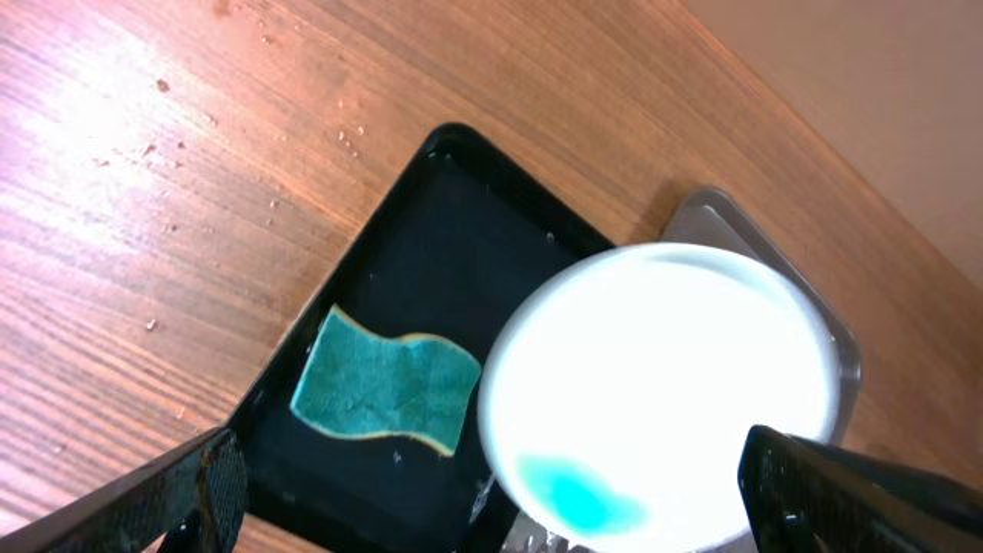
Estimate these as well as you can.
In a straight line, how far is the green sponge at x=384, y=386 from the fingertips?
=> 224 mm
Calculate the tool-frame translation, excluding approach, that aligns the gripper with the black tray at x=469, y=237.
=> 18 mm to the left / 66 mm down
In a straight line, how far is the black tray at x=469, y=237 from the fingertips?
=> 287 mm
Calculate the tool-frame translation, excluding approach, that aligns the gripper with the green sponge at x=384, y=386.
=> 67 mm to the left / 123 mm down
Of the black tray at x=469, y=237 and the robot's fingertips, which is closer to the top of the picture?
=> the black tray at x=469, y=237
